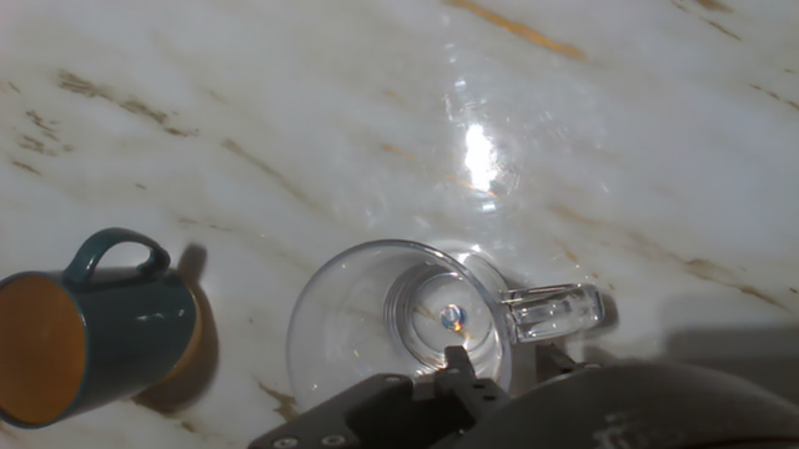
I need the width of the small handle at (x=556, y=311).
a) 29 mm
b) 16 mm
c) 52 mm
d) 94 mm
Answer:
a
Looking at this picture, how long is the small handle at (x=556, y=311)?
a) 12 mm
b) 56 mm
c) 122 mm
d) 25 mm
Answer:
b
